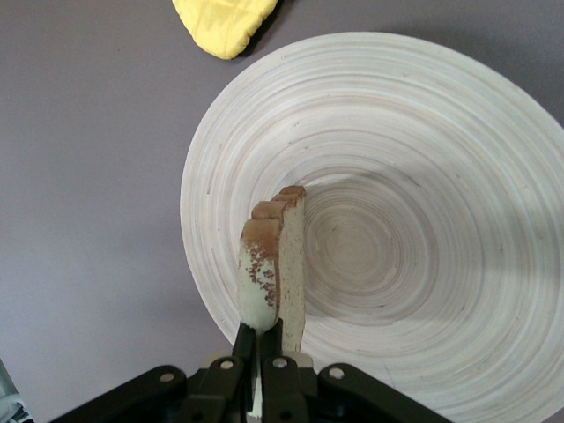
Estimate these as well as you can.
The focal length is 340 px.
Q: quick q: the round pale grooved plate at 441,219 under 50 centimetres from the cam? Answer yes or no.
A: yes
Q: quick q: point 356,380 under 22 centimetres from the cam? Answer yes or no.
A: yes
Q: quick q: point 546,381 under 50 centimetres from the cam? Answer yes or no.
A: yes
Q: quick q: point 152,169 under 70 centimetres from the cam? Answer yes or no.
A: yes
